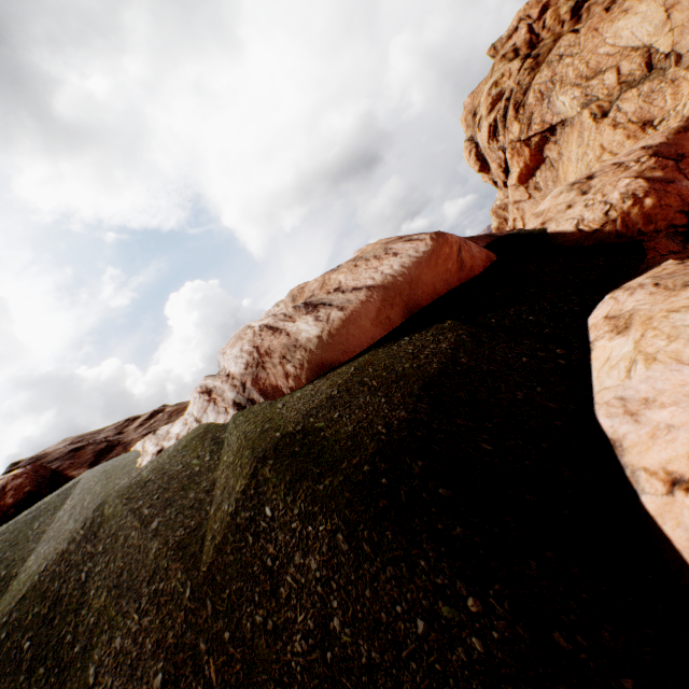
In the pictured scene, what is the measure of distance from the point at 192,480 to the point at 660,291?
19.1 ft

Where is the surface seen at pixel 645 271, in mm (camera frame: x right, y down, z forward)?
(4354, -1051, 4984)

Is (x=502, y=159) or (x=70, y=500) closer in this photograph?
(x=70, y=500)

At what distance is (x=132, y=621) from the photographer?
3.20 meters

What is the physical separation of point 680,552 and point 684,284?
8.69 ft

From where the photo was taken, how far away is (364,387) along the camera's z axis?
445cm

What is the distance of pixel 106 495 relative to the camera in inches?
186

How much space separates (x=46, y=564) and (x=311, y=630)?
3.85 m

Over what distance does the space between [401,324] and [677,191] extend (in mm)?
5475

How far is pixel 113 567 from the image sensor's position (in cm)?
377

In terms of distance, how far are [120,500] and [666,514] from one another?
5.70m

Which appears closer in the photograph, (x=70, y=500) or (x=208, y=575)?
(x=208, y=575)

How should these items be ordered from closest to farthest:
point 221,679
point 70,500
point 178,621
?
1. point 221,679
2. point 178,621
3. point 70,500

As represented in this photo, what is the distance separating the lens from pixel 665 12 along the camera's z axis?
2531cm

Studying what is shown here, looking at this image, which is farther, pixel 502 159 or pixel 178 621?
pixel 502 159

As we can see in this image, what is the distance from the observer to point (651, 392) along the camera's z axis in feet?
9.61

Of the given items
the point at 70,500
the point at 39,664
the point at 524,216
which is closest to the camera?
the point at 39,664

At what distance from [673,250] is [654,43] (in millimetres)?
34050

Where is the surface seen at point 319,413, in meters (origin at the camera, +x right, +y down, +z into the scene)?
(-0.31, 0.86, 4.25)

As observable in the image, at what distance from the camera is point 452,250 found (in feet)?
21.0

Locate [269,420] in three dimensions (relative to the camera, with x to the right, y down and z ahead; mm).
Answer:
(-998, 1012, 4594)

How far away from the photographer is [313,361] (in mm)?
5367

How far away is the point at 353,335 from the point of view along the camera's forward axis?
18.1 feet
